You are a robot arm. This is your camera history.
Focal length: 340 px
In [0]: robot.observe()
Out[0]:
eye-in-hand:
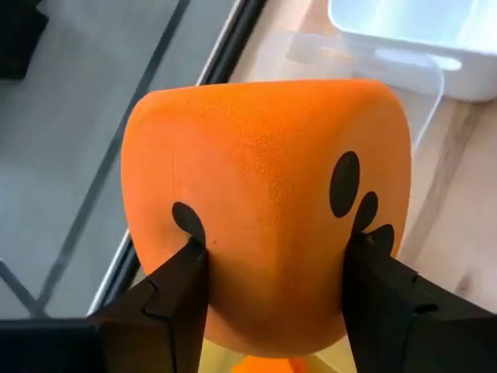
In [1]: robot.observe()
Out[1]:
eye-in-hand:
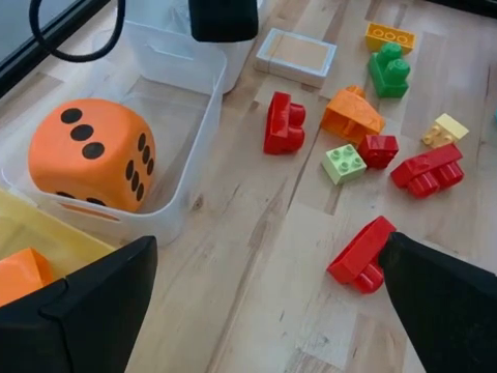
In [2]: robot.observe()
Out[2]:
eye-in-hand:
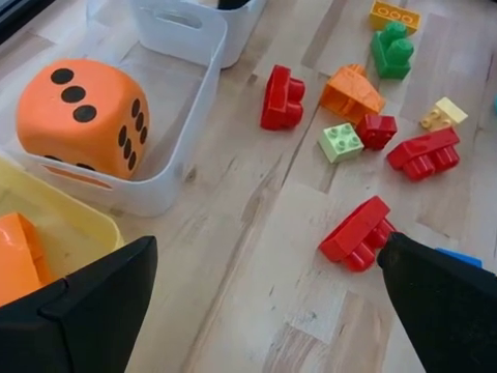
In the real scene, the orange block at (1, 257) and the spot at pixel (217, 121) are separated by 228 mm, point to point.
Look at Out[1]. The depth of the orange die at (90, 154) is 253 mm.
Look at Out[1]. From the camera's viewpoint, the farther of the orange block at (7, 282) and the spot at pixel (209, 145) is the spot at pixel (209, 145).
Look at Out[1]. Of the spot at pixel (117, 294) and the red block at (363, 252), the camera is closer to the spot at pixel (117, 294).
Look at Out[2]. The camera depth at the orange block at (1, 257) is 239 mm.
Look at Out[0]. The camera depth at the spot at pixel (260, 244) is 81 mm.
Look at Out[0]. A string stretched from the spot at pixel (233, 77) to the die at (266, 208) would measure 325 mm.
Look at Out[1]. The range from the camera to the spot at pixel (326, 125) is 388 mm.
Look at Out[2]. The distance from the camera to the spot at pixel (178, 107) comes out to 363 mm.
